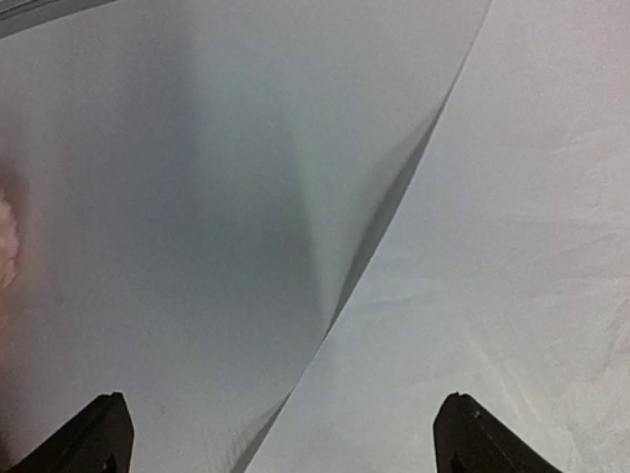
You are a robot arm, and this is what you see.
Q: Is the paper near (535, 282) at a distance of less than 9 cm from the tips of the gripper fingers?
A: no
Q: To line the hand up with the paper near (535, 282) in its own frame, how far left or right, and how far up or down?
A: 12.9 cm right / 4.0 cm down
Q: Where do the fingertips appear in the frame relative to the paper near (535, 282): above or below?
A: below
